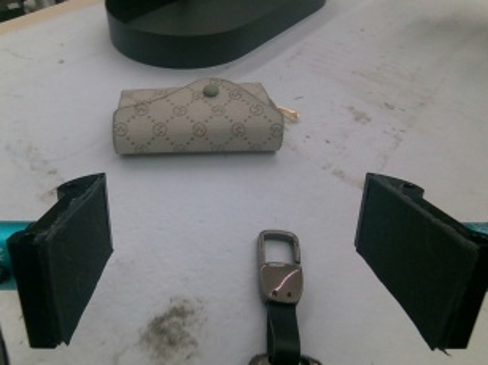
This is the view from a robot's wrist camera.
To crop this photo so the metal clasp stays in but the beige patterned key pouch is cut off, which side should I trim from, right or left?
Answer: left
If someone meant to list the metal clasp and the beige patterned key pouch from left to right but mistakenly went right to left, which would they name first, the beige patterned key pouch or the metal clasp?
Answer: the metal clasp
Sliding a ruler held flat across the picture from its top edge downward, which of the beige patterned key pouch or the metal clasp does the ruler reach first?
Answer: the beige patterned key pouch
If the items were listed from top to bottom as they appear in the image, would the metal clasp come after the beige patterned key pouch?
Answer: yes
